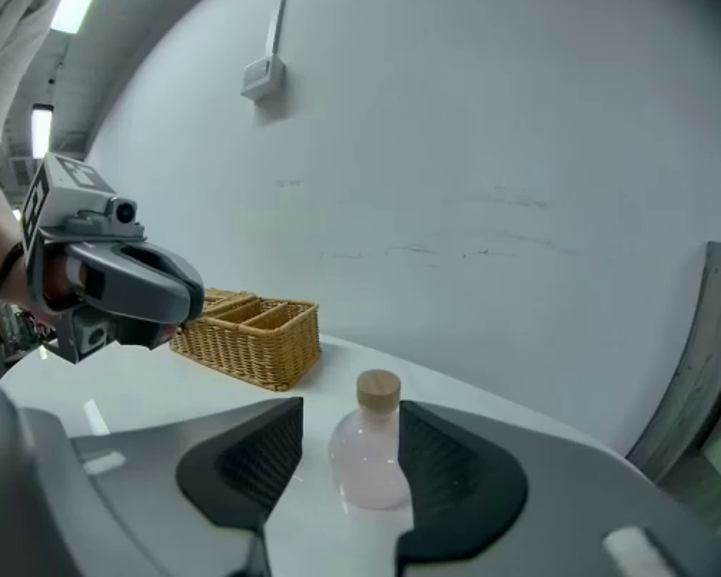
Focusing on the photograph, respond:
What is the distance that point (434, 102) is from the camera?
1.000 ft

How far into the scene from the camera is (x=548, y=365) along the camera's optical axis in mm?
330

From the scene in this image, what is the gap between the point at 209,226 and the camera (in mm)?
539

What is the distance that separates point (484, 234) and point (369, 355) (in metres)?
0.31

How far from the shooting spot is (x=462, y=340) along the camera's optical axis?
1.264 ft

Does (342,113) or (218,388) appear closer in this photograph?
(218,388)

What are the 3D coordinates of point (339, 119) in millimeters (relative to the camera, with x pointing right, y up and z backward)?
(-38, 333, -363)

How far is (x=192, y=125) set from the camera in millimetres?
485

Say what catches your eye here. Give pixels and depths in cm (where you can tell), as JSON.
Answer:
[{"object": "wicker basket", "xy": [249, 341], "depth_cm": 28.3}, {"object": "desk", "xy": [135, 390]}, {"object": "small bottle", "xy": [371, 461]}, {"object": "cork stopper", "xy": [379, 390]}]

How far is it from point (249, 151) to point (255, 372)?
1.644 feet

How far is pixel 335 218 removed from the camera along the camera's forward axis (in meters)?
0.42

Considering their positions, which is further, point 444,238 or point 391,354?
point 391,354

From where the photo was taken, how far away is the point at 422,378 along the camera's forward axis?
0.35m

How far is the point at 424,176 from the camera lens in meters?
0.35

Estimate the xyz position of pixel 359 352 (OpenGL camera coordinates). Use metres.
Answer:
(-0.001, -0.131, -0.425)

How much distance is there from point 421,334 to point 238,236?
1.652ft

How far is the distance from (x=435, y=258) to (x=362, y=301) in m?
0.17

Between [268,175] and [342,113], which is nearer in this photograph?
[342,113]
